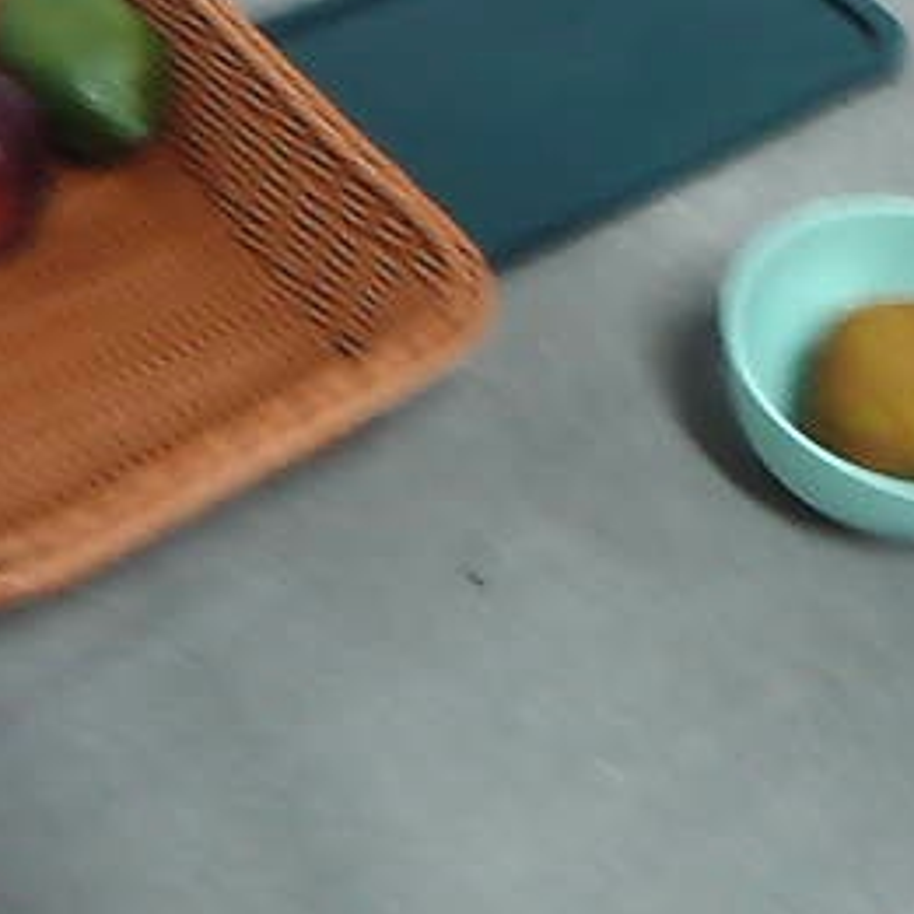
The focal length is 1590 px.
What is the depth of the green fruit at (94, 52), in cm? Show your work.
Real size ~ 4.7 cm
Opposite edges: (35, 96), (143, 18)
Apparent size = sqrt((143 - 35)**2 + (96 - 18)**2) = 133 px
Distance from the camera = focal length * real size / apparent size = 1590 * 4.7 / 133 = 56.2 cm
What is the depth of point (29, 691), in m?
0.454
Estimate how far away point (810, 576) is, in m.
0.497
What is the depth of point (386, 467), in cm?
51.4
